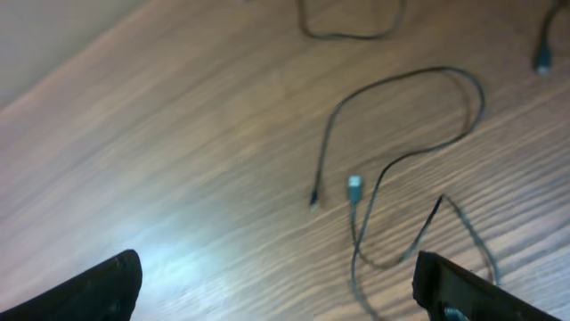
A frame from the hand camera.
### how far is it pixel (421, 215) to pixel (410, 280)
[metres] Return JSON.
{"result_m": 0.073}

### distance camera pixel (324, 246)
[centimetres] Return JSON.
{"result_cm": 35.3}

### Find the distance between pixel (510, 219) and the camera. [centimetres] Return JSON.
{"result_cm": 30.6}

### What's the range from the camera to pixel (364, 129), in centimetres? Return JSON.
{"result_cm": 37.2}

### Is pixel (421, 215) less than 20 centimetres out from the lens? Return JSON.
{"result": false}

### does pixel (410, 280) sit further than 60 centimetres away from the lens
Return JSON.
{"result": false}

